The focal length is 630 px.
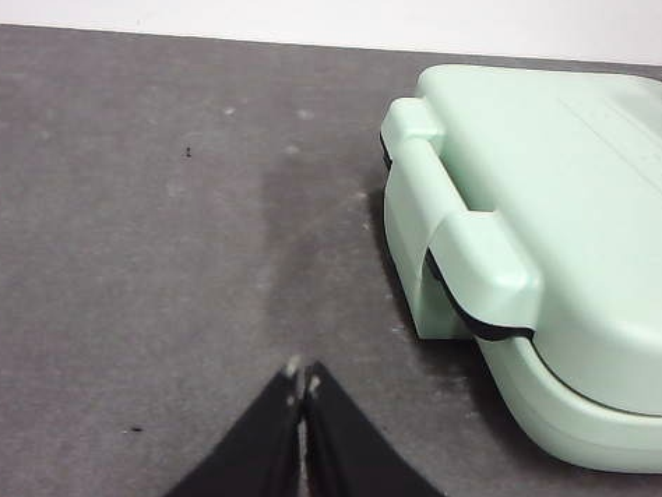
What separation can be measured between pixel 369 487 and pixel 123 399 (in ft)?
0.67

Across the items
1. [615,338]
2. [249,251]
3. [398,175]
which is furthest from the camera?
[249,251]

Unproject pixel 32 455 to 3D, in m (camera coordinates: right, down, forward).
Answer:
(-0.110, 0.077, 0.234)

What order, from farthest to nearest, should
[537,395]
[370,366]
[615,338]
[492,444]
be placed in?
[370,366]
[492,444]
[537,395]
[615,338]

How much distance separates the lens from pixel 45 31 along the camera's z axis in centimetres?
63.9

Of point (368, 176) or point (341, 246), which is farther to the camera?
point (368, 176)

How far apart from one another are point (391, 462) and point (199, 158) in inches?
15.00

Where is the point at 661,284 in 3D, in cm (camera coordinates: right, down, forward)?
(11.1, 1.2, 22.0)

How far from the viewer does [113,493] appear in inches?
8.87

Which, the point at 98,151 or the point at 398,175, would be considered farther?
the point at 98,151

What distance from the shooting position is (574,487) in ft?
0.83

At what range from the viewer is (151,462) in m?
0.24

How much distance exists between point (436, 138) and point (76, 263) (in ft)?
0.65

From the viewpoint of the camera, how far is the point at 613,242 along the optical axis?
0.24 metres

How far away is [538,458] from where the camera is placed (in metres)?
0.26

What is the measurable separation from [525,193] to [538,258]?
41mm

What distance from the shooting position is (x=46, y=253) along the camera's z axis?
0.33m

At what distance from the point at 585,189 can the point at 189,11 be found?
1.686 feet

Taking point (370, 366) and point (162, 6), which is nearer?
point (370, 366)

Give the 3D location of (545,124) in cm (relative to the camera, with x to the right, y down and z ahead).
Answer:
(10.8, -6.3, 32.5)

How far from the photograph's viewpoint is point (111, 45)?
2.041ft

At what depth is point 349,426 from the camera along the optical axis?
0.309 ft

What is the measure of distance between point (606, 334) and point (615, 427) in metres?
0.04
